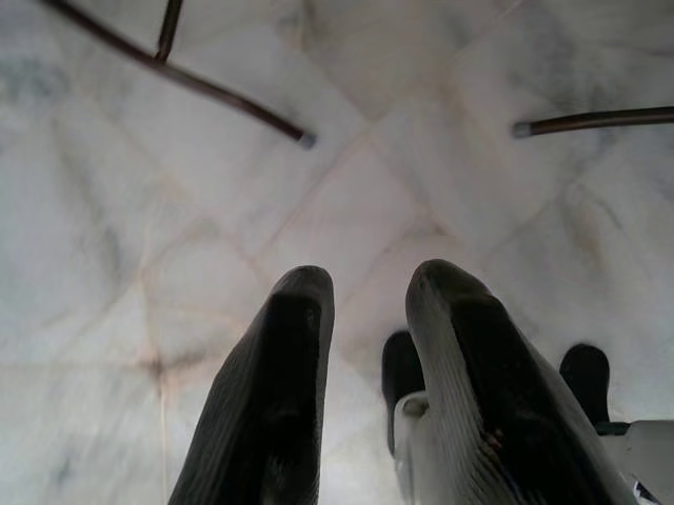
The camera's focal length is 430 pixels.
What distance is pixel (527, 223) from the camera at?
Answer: Around 645 mm.
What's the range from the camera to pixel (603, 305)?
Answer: Around 634 mm.
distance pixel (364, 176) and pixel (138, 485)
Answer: Around 577 mm.
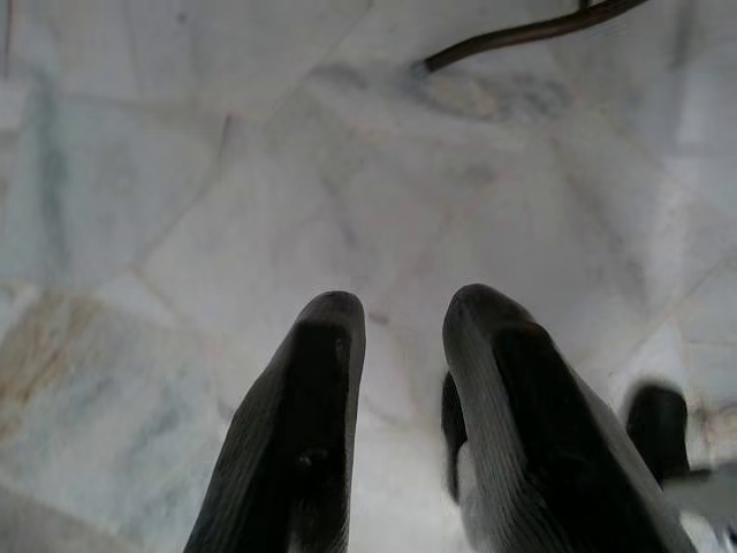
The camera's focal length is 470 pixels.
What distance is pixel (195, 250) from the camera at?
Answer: Around 684 mm.
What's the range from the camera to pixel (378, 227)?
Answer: Around 658 mm.
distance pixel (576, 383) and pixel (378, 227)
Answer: Around 597 mm.
